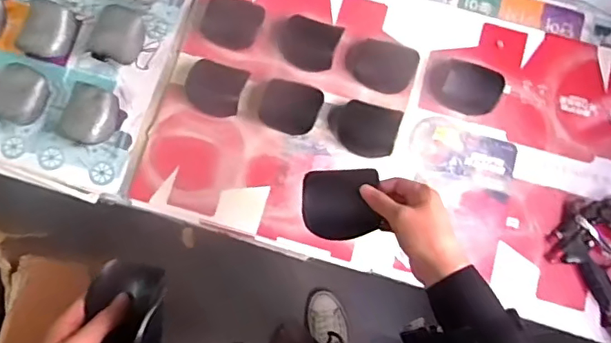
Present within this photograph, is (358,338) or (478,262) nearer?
(478,262)

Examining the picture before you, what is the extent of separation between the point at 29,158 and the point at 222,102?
1.054 feet

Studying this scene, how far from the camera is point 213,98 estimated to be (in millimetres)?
893

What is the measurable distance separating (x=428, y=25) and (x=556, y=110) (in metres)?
0.25

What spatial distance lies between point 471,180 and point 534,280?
18.4 centimetres

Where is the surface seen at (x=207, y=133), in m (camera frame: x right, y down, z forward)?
(-0.158, -0.061, 0.893)

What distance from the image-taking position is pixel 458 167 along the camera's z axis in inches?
35.43

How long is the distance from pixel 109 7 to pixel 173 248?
0.88 m

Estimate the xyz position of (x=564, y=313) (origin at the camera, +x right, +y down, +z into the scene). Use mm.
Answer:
(404, 221, 866)

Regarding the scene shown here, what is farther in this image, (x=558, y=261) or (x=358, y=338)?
(x=358, y=338)

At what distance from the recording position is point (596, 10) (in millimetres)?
974

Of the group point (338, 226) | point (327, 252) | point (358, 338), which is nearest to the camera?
point (338, 226)

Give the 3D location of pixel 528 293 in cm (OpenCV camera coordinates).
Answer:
(35.0, 19.1, 87.0)

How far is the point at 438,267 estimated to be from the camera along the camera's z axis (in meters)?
0.58

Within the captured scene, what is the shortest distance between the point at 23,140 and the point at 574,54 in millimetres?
913

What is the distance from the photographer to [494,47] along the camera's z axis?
934mm

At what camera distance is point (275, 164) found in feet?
2.92

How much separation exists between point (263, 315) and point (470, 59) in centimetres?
103.6

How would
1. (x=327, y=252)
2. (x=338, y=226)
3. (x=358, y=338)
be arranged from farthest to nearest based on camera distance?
(x=358, y=338)
(x=327, y=252)
(x=338, y=226)

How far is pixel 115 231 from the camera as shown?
160.9cm

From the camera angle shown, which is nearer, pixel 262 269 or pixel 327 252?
pixel 327 252

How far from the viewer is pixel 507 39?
936 mm

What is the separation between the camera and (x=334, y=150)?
0.89 meters
